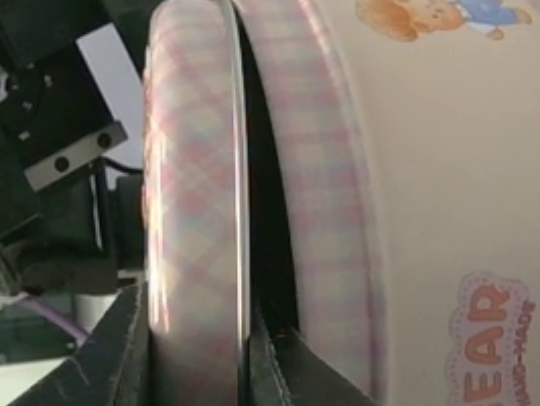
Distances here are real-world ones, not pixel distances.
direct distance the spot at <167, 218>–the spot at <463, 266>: 49 mm.
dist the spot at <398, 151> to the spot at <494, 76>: 25 mm.
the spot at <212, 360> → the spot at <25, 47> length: 209 mm.
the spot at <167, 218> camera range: 117 mm.
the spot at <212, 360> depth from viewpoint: 113 mm.
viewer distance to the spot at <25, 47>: 288 mm.
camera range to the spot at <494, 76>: 143 mm.
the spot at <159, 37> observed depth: 135 mm.
